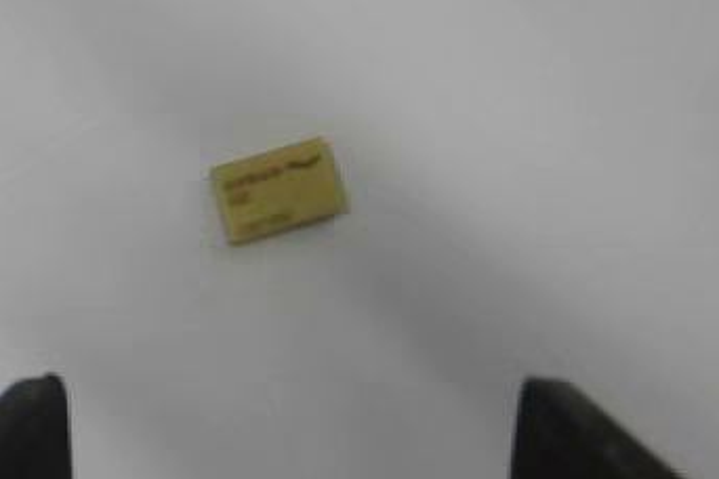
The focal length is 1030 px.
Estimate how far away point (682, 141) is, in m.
0.291
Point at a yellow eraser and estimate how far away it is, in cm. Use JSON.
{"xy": [289, 188], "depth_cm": 26.9}
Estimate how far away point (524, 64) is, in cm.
29.0
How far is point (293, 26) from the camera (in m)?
0.286
